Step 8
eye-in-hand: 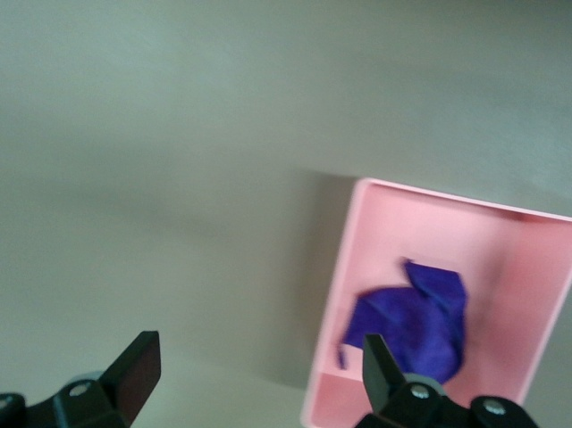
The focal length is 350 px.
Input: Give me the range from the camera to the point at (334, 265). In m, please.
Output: About 0.494 m.
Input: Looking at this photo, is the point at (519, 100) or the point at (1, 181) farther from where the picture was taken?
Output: The point at (1, 181).
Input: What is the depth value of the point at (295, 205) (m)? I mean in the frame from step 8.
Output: About 0.479 m.
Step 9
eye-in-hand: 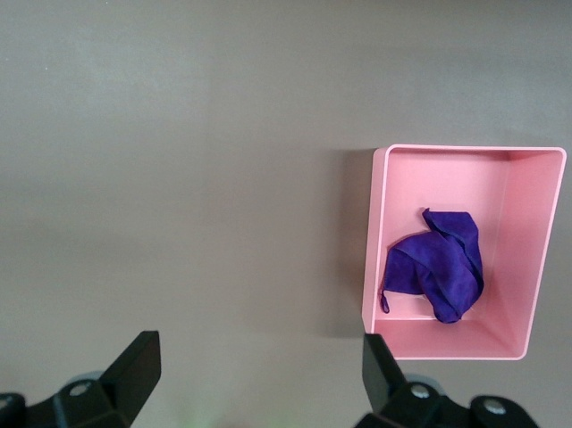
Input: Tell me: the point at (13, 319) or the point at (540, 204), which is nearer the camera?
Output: The point at (540, 204).
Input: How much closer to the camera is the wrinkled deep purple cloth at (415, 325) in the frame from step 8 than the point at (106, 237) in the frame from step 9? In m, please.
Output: 0.118 m.
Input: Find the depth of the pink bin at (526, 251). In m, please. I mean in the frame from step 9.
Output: About 0.530 m.
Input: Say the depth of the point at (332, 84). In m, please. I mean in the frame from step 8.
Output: About 0.441 m.
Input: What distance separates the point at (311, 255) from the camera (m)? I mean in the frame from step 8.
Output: About 0.493 m.
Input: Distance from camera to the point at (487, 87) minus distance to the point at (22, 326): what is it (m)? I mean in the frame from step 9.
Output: About -0.084 m.
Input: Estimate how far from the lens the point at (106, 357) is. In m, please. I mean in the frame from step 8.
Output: About 0.560 m.
